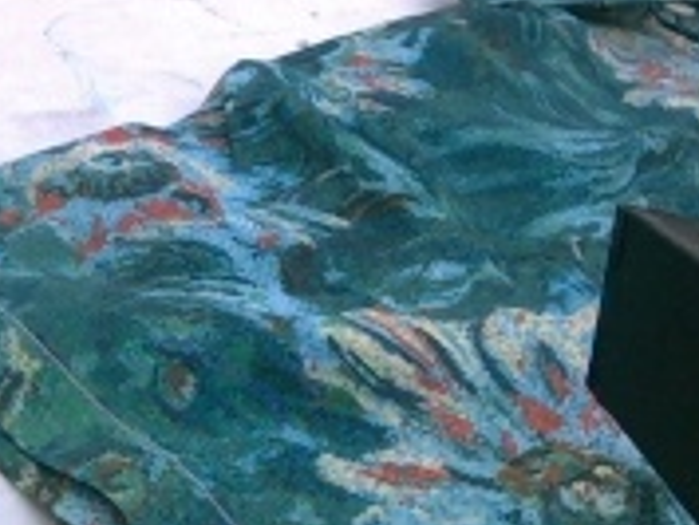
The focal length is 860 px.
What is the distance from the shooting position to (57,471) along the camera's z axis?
0.152m

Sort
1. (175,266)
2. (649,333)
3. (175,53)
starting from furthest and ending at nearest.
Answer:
(175,53), (175,266), (649,333)

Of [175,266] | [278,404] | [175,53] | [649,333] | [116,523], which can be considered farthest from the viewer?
[175,53]

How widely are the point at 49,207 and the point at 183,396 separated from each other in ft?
0.249

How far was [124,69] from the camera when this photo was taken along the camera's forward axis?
300 millimetres

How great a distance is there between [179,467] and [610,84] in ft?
0.791

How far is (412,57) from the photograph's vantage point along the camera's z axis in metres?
0.312

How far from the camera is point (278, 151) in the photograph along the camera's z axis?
25.6cm

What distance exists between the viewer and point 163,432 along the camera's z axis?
16.7 cm

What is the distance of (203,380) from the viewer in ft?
0.578

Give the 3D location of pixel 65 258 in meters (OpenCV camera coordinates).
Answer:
(-0.070, -0.001, 0.203)

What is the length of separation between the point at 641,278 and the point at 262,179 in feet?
0.523

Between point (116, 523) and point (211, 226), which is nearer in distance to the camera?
point (116, 523)

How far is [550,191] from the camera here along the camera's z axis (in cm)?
25.7

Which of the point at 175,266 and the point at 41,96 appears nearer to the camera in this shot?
the point at 175,266

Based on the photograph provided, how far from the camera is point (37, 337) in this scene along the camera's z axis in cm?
17.1

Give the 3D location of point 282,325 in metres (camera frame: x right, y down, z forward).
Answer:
(-0.015, 0.014, 0.190)

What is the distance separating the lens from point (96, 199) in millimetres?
222

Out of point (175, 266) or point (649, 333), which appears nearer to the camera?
point (649, 333)

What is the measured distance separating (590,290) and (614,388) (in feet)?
0.392

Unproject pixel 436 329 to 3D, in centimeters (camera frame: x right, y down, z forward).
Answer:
(1.9, 1.5, 20.0)

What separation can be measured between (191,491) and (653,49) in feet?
0.915

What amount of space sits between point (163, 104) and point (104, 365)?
0.444ft
